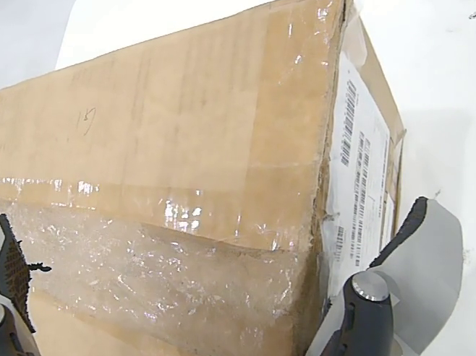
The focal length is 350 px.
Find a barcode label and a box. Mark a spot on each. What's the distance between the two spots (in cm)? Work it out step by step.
Barcode label: at (351, 88), depth: about 12.5 cm
Box: at (197, 183), depth: about 14.3 cm
Gap across the image: about 6.8 cm
Depth gap = 14.3 - 12.5 = 1.8 cm
Distance = sqrt(gap across the image^2 + depth gap^2) = sqrt(6.8^2 + 1.8^2) = 7.0 cm
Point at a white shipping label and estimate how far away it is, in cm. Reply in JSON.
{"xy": [351, 228], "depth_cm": 13.7}
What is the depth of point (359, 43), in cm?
12.8
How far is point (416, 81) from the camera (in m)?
0.242
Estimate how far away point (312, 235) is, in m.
0.111
